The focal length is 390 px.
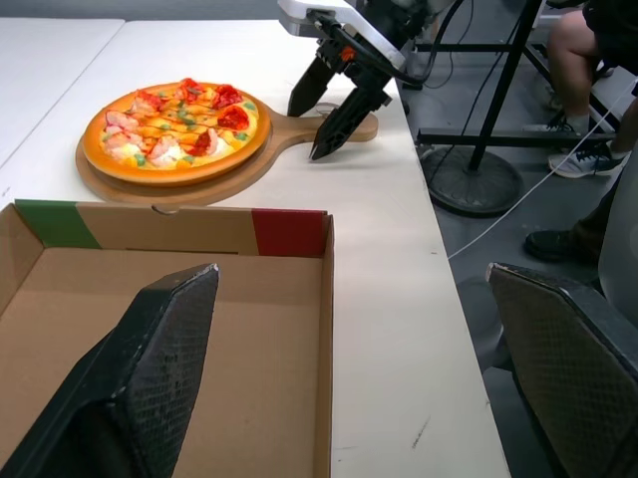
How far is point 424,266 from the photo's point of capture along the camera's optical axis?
291 mm

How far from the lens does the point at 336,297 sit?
0.27 metres

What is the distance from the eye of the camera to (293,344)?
247mm

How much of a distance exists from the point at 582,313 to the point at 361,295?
206mm

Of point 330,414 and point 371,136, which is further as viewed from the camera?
point 371,136

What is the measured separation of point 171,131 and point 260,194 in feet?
0.33

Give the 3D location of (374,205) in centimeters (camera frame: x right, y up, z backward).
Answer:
(4.3, 2.8, -33.2)

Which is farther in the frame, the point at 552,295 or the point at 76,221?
the point at 76,221

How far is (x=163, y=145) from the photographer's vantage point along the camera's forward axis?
0.33 meters

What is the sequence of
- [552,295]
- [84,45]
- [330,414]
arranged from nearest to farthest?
[552,295], [330,414], [84,45]

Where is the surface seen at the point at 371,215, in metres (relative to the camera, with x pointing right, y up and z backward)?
(0.040, 0.019, -0.325)

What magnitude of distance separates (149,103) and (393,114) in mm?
249

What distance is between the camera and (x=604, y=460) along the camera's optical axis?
0.06 m

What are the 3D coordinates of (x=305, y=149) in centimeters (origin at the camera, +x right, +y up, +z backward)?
(-1.6, 8.6, -38.0)

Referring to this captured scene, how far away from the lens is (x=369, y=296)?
272 mm

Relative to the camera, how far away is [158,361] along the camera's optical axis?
65 millimetres

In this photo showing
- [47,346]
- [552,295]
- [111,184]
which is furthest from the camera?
[111,184]

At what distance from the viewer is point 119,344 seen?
63 millimetres

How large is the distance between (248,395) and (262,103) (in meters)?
0.29

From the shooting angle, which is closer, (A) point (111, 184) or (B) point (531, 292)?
(B) point (531, 292)

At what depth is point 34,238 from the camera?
28.1 cm

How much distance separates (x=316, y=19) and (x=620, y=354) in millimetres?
302

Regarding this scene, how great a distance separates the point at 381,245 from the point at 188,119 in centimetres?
21.2
